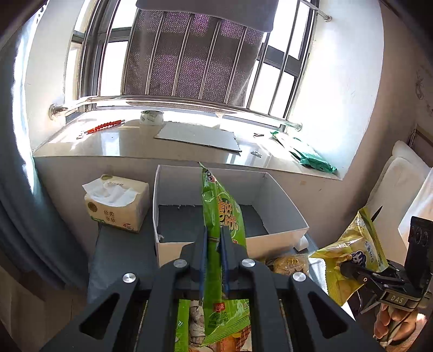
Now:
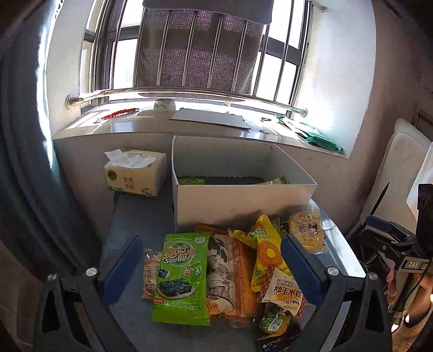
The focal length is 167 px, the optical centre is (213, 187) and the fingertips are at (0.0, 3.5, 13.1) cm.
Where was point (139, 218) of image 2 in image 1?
[122, 256]
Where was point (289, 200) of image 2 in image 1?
[276, 245]
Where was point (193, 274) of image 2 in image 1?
[176, 326]
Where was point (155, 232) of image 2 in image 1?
[139, 272]
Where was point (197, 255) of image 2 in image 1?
[180, 307]
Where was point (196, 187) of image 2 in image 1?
[176, 244]
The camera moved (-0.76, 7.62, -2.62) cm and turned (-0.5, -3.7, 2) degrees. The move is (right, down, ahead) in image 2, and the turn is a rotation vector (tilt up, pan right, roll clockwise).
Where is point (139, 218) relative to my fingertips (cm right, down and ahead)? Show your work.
Same point in image 1: (122, 256)
Lens distortion: too large to triangulate
Estimated depth: about 31.7 cm
Right of the camera: about -15.2 cm
Down from the camera: about 6.4 cm
From the fingertips = (right, down, depth) - fingertips = (-15.2, 6.4, 31.7) - (0.0, 3.5, 13.1) = (-15.2, 2.9, 18.6) cm
Between the fingers? no
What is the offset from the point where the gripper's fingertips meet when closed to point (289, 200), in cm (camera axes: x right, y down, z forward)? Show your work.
Same point in image 1: (276, 245)
Lens distortion: too large to triangulate
Estimated depth: about 30.9 cm
Right of the camera: about 15.2 cm
Down from the camera: about 2.6 cm
From the fingertips = (right, down, depth) - fingertips = (15.2, 2.6, 30.9) - (0.0, 3.5, 13.1) = (15.2, -0.9, 17.8) cm
Between the fingers? no
